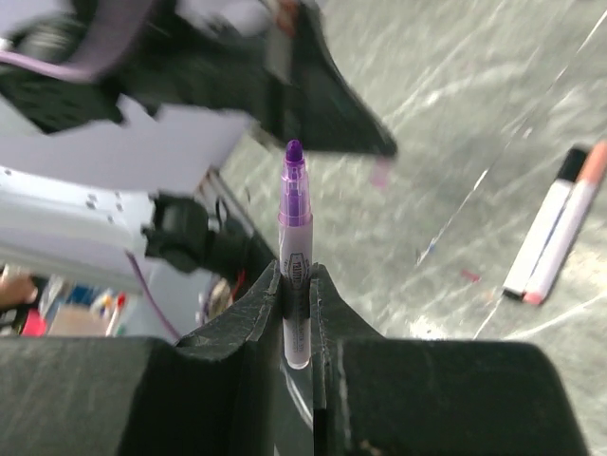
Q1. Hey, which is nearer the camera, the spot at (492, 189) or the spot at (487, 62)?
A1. spot at (492, 189)

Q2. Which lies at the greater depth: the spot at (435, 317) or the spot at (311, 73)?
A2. spot at (435, 317)

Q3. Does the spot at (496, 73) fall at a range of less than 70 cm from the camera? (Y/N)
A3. Y

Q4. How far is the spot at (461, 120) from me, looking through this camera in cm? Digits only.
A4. 36.5

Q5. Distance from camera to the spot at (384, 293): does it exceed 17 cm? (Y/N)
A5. Y

